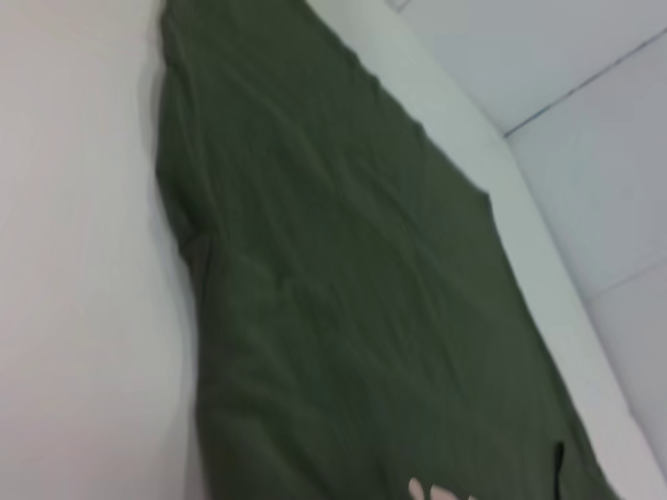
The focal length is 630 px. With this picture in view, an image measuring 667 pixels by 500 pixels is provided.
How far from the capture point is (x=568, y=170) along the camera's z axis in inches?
43.58

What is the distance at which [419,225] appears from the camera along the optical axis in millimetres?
562

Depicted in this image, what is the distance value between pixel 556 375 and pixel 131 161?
511 millimetres

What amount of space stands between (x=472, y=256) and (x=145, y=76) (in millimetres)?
404

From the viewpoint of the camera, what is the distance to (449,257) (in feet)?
1.912

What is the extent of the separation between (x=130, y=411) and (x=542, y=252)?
0.842m

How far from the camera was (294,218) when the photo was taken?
1.249 feet

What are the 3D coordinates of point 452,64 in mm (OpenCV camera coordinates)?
(215, -323, 1083)

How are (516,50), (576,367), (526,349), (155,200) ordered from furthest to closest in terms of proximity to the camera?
(516,50), (576,367), (526,349), (155,200)

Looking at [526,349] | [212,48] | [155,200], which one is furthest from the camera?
[526,349]

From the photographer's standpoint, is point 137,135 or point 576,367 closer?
point 137,135

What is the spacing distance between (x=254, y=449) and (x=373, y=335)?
0.482 ft

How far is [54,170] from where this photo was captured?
0.814 ft

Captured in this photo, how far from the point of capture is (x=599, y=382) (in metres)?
0.816

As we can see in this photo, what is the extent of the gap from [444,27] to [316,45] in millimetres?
515

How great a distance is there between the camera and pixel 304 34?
581mm

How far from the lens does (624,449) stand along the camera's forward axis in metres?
0.742

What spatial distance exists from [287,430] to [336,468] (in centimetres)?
3.3

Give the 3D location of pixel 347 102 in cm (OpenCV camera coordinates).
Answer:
(1.9, -13.8, 57.8)

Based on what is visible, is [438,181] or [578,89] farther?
[578,89]

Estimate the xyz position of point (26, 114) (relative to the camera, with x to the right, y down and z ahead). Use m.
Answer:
(-0.118, -0.055, 0.252)

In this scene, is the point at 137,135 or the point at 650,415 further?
the point at 650,415

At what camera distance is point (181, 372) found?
0.804 ft
